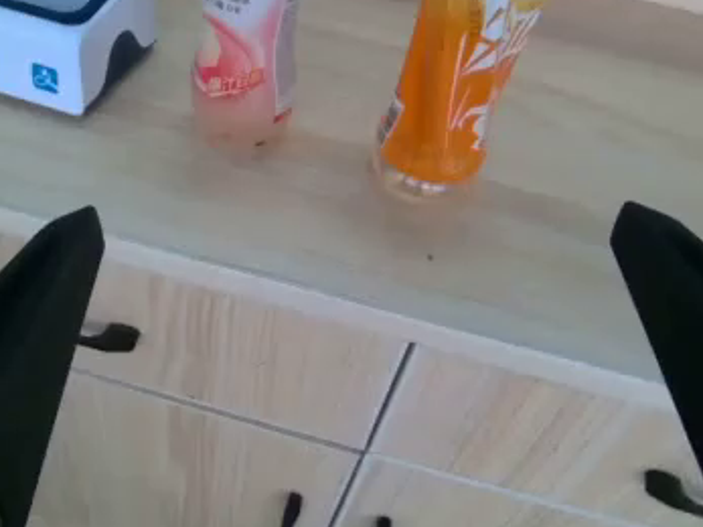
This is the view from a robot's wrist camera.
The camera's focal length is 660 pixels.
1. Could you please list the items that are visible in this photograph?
Two drink bottles, part of a white and black device, a wooden counter, cabinet fronts with dark handles and two black gripper fingers are visible.
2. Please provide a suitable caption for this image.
A robotic gripper faces a pink drink and an orange drink on a wooden counter.
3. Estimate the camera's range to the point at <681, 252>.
0.110 metres
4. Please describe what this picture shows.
The picture shows a light wooden counter with drinks and a white device on top and dark-handled cabinet fronts below, viewed between two black gripper fingers.
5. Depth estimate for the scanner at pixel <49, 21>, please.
0.338 metres
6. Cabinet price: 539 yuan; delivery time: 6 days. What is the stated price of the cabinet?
539 yuan
